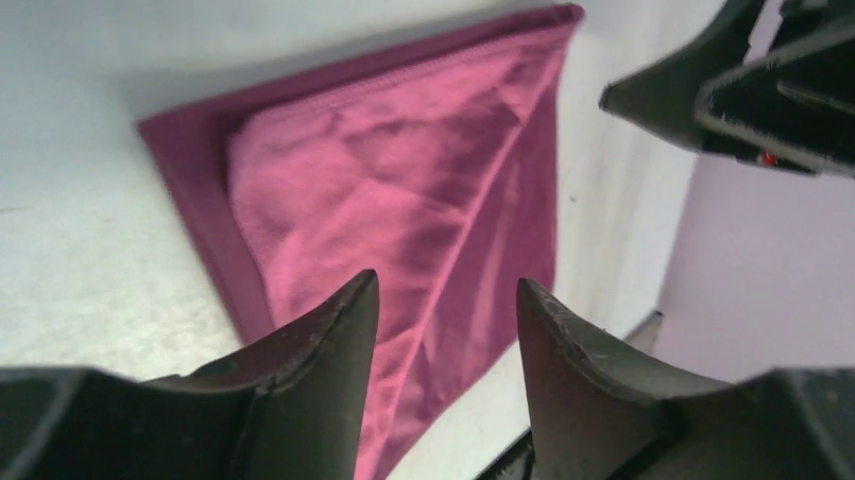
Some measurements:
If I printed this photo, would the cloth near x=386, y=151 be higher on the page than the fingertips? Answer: Yes
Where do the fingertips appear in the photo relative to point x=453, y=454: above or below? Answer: Above
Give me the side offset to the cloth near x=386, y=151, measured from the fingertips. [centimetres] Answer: Left: 3.0 cm
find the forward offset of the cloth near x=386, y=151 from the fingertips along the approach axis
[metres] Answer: 0.085 m
